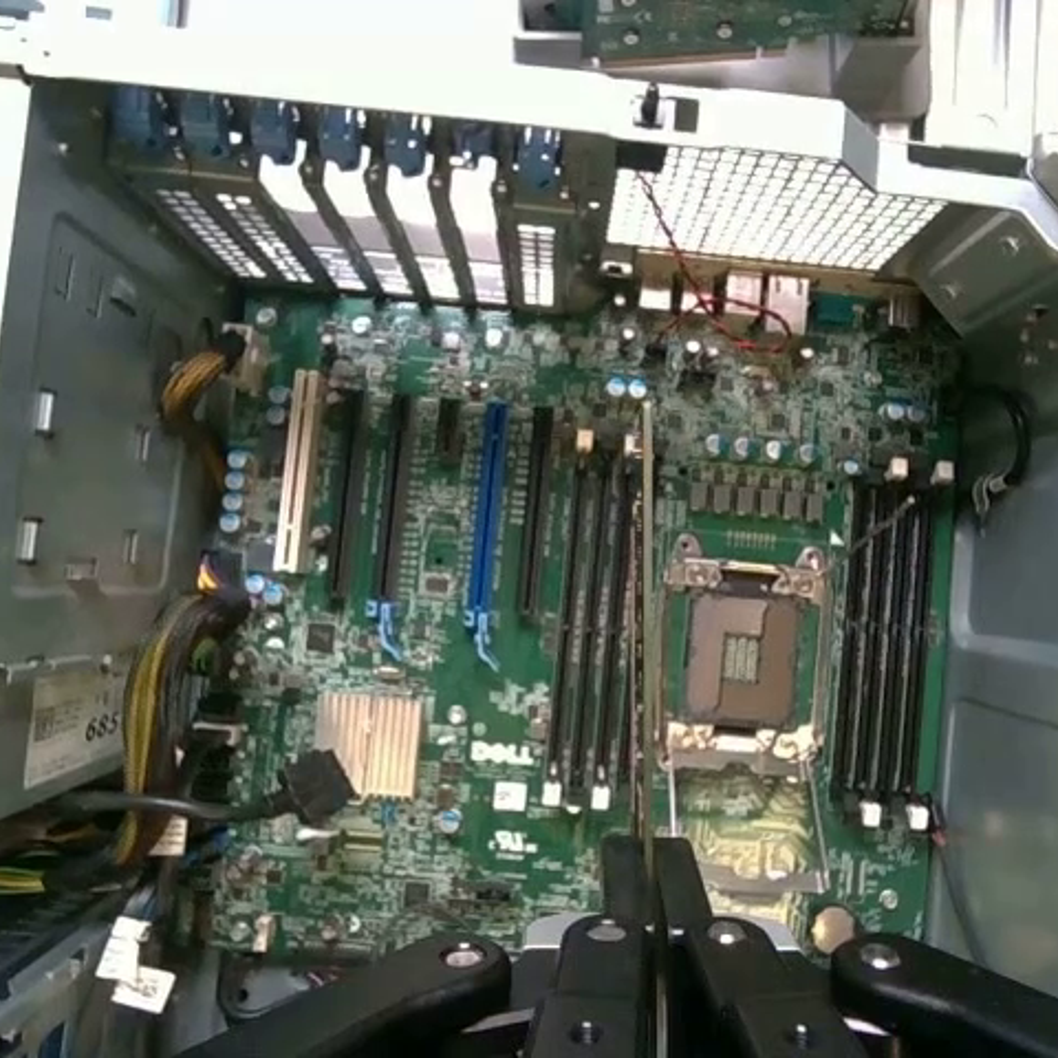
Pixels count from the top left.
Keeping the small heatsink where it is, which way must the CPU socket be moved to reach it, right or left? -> Left
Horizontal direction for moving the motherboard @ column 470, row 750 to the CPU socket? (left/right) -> Right
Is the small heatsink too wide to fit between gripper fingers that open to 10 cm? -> Nope
